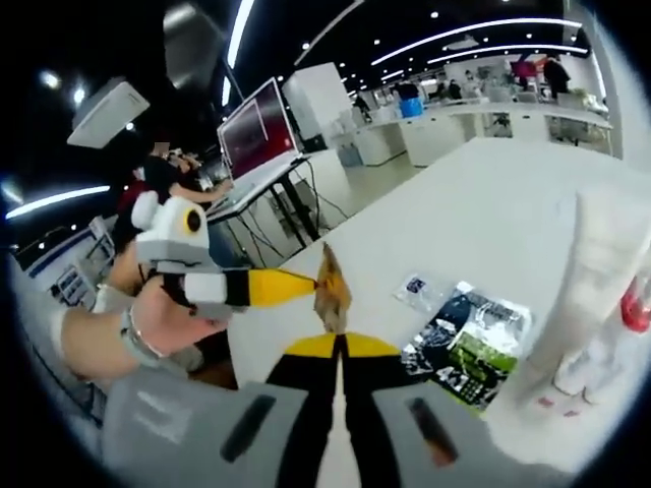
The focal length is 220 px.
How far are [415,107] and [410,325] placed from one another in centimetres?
304.1

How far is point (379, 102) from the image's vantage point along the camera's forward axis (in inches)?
182.27

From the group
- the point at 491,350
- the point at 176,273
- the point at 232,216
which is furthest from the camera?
the point at 232,216

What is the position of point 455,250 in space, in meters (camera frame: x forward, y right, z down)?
(0.299, 0.185, 0.018)

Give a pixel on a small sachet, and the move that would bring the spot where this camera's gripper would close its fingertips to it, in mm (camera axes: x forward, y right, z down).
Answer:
[417, 288], offset (146, 99, 13)

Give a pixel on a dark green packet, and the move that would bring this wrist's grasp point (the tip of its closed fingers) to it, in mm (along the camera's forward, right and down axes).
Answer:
(470,341), offset (46, 129, 53)

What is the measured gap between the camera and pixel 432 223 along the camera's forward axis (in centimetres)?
38.2

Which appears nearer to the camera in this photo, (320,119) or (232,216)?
(232,216)

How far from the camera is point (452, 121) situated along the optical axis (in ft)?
6.506

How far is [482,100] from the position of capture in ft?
9.754

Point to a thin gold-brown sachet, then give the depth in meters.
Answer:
[332, 290], 0.125 meters

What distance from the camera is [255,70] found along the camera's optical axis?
3020 millimetres

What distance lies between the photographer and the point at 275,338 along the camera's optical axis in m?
0.295

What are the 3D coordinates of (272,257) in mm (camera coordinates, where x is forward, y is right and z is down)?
(1871, -594, 171)

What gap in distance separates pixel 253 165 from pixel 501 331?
71.9 centimetres

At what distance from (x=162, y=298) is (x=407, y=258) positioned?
0.335 meters

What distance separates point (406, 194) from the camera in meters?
0.531

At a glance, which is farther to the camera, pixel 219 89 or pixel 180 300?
pixel 219 89

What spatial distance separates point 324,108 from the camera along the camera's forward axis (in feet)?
12.794

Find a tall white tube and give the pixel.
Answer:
(584, 280)

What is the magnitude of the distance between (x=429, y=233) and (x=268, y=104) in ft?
1.721
